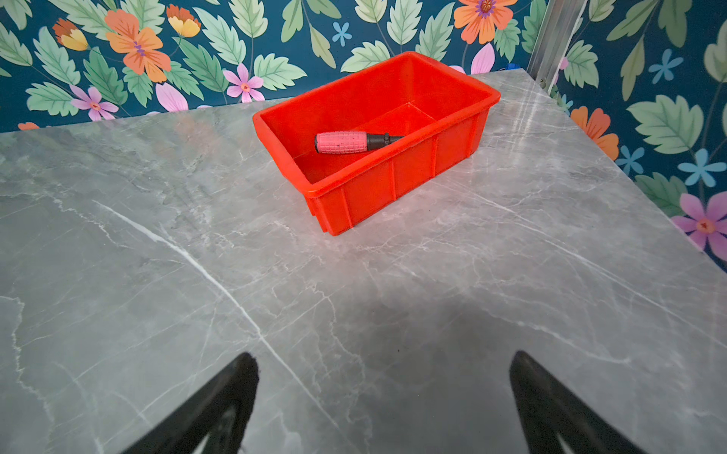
In the wrist view, how should the gripper be shifted to sit in line with the small screwdriver in m? Roughly is fine. 0.03 m to the left, 0.04 m up.
Can you tell me how I should move the hand, sideways, vertically and forward or back, to get to the bright red rectangular plastic bin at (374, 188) in m? Roughly is fine. 0.00 m to the left, 0.01 m up, 0.14 m forward.
Determine the axial distance between the fingertips and the small screwdriver. In m, please. Roughly is fine. 0.21 m.
